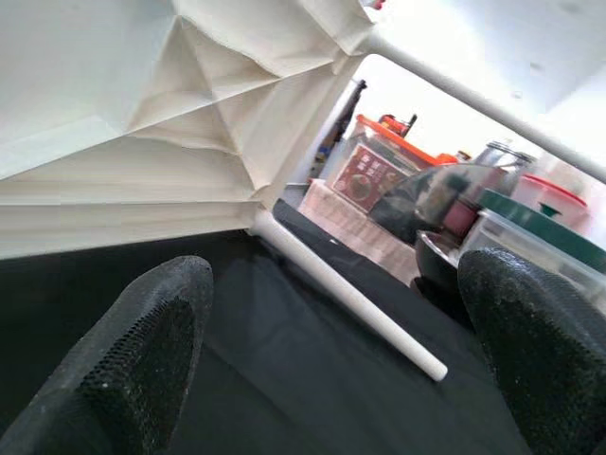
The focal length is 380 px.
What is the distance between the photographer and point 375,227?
133.2 centimetres

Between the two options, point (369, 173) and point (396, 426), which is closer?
point (396, 426)

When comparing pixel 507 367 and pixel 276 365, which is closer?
pixel 507 367

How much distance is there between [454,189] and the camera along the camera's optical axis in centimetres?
125.0

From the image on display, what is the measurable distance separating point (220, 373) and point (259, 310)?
0.13 meters

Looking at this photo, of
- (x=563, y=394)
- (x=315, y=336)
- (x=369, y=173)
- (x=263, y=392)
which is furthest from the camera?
(x=369, y=173)

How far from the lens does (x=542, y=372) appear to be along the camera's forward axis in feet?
0.23

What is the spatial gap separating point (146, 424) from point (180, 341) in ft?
0.05

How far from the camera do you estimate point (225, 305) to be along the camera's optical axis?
0.44 metres

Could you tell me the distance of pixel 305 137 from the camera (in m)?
0.50

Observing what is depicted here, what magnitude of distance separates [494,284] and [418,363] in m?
0.53

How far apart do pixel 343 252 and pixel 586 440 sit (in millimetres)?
759

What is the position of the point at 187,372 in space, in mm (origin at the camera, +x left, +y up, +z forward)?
(25, -33, 84)

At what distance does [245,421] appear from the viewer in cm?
31.5

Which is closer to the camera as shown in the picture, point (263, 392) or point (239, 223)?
point (263, 392)

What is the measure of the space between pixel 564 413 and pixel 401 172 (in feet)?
4.30

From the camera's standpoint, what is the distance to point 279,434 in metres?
0.32

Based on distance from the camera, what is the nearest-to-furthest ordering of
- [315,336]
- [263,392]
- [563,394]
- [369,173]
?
[563,394]
[263,392]
[315,336]
[369,173]

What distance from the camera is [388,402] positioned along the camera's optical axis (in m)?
0.45

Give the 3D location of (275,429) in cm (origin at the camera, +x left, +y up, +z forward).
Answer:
(2.3, -17.4, 32.4)

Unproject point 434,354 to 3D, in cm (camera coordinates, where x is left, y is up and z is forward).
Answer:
(-21.2, -21.2, 61.8)

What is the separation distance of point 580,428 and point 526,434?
16 millimetres

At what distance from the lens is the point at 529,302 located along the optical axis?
0.07 meters
